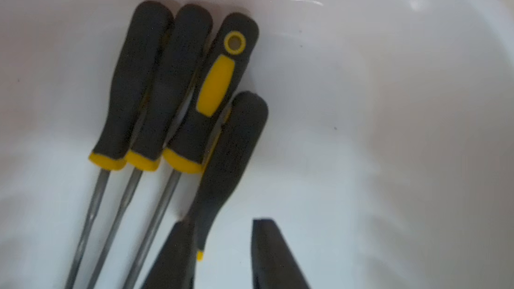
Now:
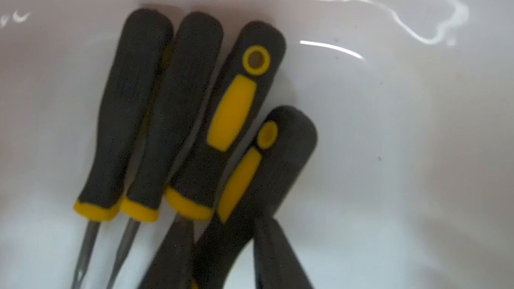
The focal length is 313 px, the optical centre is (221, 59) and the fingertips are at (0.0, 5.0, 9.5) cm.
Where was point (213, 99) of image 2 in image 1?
[201, 74]
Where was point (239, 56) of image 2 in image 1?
[222, 40]
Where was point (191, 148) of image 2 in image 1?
[185, 114]
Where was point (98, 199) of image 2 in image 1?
[108, 150]
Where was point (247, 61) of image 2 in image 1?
[228, 43]
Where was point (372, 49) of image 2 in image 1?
[327, 36]
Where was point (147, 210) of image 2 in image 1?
[149, 161]
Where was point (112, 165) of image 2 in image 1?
[121, 124]
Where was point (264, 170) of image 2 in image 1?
[229, 141]
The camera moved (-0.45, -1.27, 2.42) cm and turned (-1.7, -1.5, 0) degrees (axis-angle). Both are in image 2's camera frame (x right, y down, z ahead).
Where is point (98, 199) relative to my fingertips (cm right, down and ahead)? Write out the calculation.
Same point in image 1: (108, 150)
Lens distortion: small
With the camera's turn undone = (108, 150) rotated by (1.7, 1.5, 0) degrees = (118, 139)
Disparity in y = 139 - 199 = -60 px
Pixels from centre = 139 - 59 = 80 px
Depth = (focal length · move down - pixels from centre · move ahead) / disparity = (313 · (-1.27) - 80 · 2.42) / (-60) = (-397.51 - 193.6) / (-60) = -591.11 / (-60) = 9.9 cm
Right of the camera ≈ -3.9 cm
Down from the camera ≈ 4.1 cm
Offset = (right, down, depth) - fingertips = (-3.9, 4.1, 9.9) - (0.0, 5.0, 9.5) = (-3.9, -0.9, 0.4) cm
Between the fingers? maybe
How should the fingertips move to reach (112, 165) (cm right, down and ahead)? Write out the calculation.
Same point in image 1: (121, 124)
Lens distortion: small
With the camera's turn undone = (121, 124) rotated by (1.7, 1.5, 0) degrees = (130, 114)
Disparity in y = 114 - 165 = -51 px
Pixels from centre = 114 - 59 = 55 px
Depth = (focal length · move down - pixels from centre · move ahead) / disparity = (313 · (-1.27) - 55 · 2.42) / (-51) = (-397.51 - 133.1) / (-51) = -530.61 / (-51) = 10.4 cm
Right of the camera ≈ -3.6 cm
Down from the camera ≈ 3.3 cm
Offset = (right, down, depth) - fingertips = (-3.6, 3.3, 10.4) - (0.0, 5.0, 9.5) = (-3.6, -1.7, 0.9) cm
Between the fingers? no
